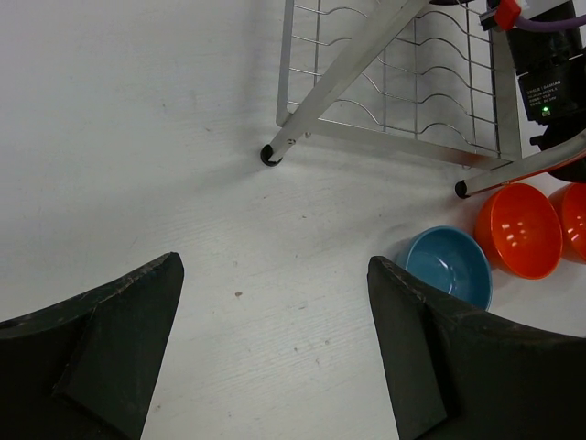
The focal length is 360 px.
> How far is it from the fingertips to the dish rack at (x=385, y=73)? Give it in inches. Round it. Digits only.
15
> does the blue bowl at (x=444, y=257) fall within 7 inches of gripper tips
No.
